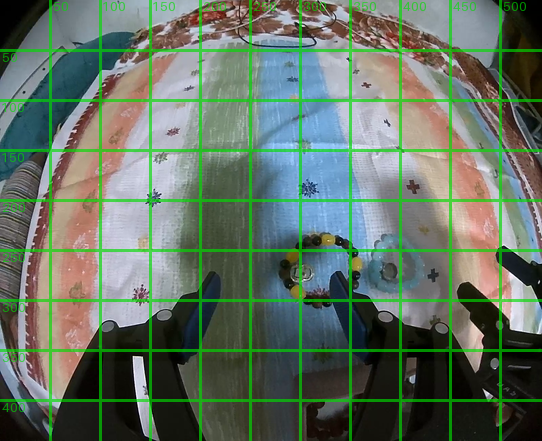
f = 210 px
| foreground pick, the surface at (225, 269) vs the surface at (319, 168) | surface at (225, 269) |
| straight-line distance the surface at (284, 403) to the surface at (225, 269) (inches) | 5.9 |
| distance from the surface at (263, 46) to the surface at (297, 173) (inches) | 15.2 |
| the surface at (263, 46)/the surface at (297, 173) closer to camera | surface at (297, 173) |
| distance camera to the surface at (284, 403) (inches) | 5.7 |
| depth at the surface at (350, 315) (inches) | 3.3 |
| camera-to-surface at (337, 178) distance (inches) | 9.2 |
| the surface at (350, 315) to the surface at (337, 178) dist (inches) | 7.1 |
